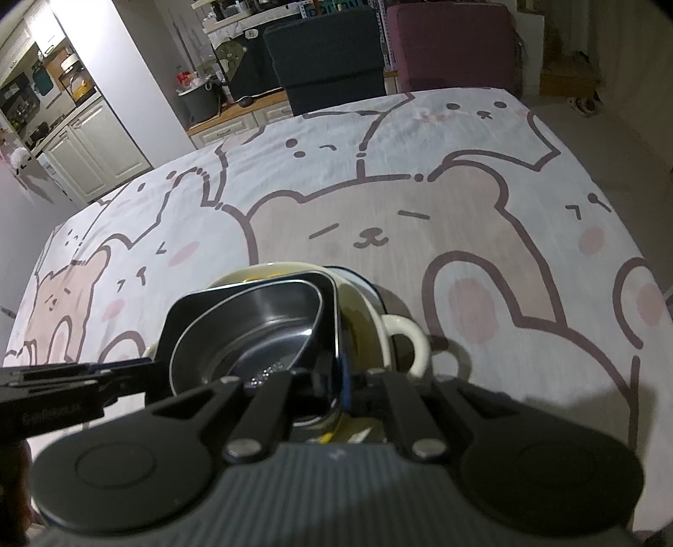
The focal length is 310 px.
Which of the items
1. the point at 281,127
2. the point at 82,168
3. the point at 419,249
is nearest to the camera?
the point at 419,249

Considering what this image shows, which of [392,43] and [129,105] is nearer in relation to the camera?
[392,43]

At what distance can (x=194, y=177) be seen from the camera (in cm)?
48.8

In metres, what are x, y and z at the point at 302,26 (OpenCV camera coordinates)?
(-0.113, -0.845, 0.757)

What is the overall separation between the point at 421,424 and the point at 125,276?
48.6cm

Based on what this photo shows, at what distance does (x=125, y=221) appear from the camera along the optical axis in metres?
0.49

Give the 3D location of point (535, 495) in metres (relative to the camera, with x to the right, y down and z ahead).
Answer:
(0.034, 0.036, 0.036)

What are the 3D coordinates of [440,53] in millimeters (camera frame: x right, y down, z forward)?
(576, -1289, 1315)

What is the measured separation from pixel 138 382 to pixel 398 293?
226 mm

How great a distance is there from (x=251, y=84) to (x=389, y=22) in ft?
3.25

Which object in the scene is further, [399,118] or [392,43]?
[392,43]

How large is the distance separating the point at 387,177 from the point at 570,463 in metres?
0.37

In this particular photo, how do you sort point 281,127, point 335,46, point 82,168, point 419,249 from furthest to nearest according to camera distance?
point 82,168
point 335,46
point 281,127
point 419,249

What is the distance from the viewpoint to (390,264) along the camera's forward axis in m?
0.30

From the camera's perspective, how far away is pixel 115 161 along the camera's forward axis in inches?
76.64

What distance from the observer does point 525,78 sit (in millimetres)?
1563

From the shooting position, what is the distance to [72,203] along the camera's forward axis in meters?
2.10

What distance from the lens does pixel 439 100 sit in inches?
17.74

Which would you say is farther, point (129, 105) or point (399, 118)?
point (129, 105)

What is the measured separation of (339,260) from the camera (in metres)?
0.32

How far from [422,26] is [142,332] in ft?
5.88

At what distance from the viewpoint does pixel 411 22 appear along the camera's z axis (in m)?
1.16

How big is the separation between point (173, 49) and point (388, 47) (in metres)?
1.56
